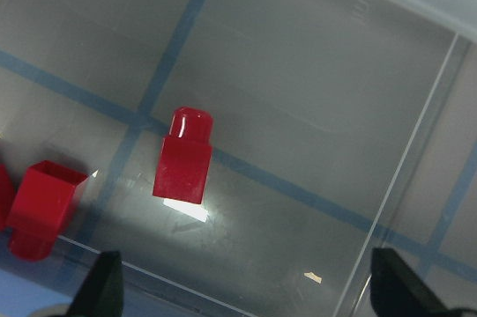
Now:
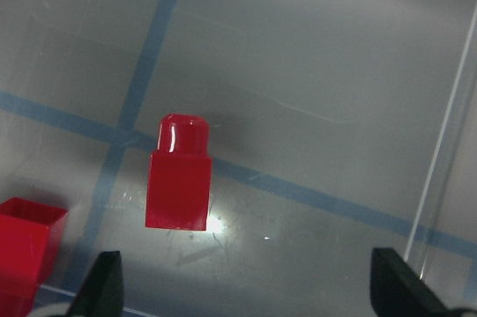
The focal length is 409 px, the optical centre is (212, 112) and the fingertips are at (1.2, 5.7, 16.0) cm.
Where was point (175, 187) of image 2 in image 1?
[180, 166]
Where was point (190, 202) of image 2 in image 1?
[190, 180]
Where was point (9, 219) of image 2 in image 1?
[44, 176]
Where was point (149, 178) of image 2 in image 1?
[160, 156]
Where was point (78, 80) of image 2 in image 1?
[110, 69]
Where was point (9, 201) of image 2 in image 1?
[42, 162]
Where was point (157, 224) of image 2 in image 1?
[162, 194]
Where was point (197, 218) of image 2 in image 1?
[195, 194]
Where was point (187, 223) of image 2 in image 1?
[186, 196]
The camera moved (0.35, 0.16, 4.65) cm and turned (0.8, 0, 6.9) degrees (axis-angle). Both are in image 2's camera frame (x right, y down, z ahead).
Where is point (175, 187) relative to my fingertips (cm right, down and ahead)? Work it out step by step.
Match in image 1: (180, 166)
Lens distortion: small, but the parallax is too slight for a reliable depth
Depth ≈ 20.0 cm
Right of the camera = (x − centre x) × depth / focal length = (175 − 212) × 20.0 / 409 = -1.8 cm
Down from the camera = (y − centre y) × depth / focal length = (187 − 112) × 20.0 / 409 = 3.7 cm
From the fingertips = (right, down, depth) − fingertips = (-1.8, 3.7, 20.0) − (1.2, 5.7, 16.0) = (-3.0, -2.0, 4.0) cm
Between the fingers? no
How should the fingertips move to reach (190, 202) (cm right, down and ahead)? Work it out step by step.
Match in image 1: (190, 180)
Lens distortion: small
Without the rotation = (190, 180) rotated by (-0.8, 0, -6.9) degrees = (199, 188)
Disparity in y = 188 − 202 = -14 px
Pixels from centre = 188 − 112 = 76 px
Depth = (focal length × move down − pixels from centre × move ahead) / disparity = (409 × 0.16 − 76 × 4.65) / (-14) = (65.44 − 353.4) / (-14) = -287.96 / (-14) = 20.6 cm
Right of the camera = (x − centre x) × depth / focal length = (190 − 212) × 20.6 / 409 = -1.1 cm
Down from the camera = (y − centre y) × depth / focal length = (202 − 112) × 20.6 / 409 = 4.5 cm
From the fingertips = (right, down, depth) − fingertips = (-1.1, 4.5, 20.6) − (1.2, 5.7, 16.0) = (-2.3, -1.2, 4.6) cm
Between the fingers? no
